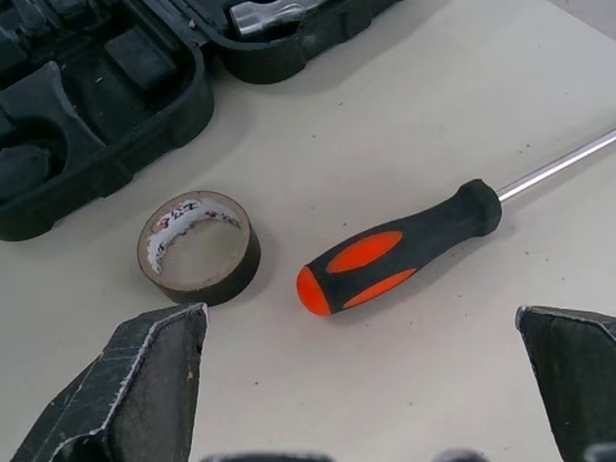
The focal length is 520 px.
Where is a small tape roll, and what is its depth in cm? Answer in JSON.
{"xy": [200, 253], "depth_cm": 23.3}
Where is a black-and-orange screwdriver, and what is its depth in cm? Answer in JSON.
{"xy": [376, 260], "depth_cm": 20.0}
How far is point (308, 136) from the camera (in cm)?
26.4
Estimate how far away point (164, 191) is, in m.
0.258
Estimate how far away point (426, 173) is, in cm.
24.9
